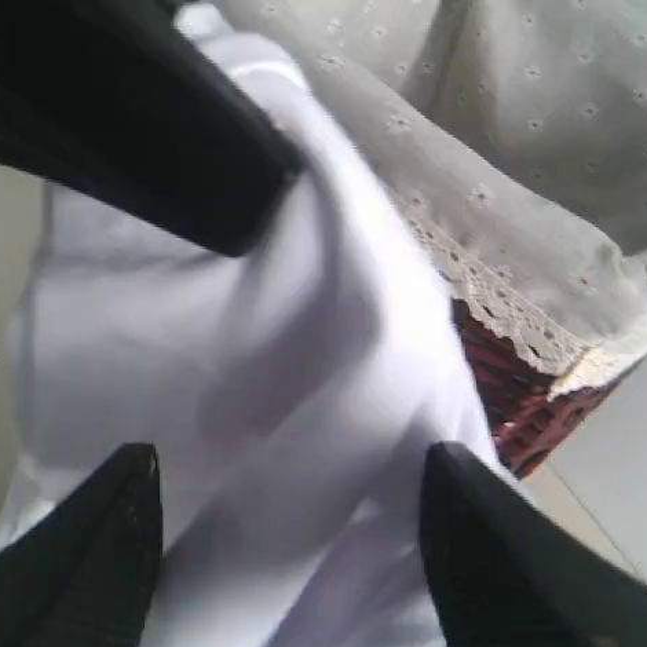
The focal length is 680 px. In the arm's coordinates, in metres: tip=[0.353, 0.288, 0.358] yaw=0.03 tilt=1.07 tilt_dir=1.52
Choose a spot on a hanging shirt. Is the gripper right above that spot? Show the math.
Hanging shirt: pixel (264, 346)
Going straight down, the gripper lands: below the image
Error right in the image ~ -0.007 m
Error up in the image ~ 0.033 m
Image right, in the arm's axes = (cos(yaw), sin(yaw)) = (cos(0.03), sin(0.03)) = (1.000, 0.030)
Image up, in the arm's axes = (-sin(yaw), cos(yaw)) = (-0.030, 1.000)
Move = error right * image right + error up * image up = -0.007 * (1.000, 0.030) + 0.033 * (-0.030, 1.000) = (-0.008, 0.033) m
Goal = tip + move = (0.353, 0.288) + (-0.008, 0.033) = (0.345, 0.321) m
Distance to move = sqrt((-0.008)**2 + 0.033**2) = 0.034 m
Lined up (within 0.02 m)? 0.034 >= 0.02, so no
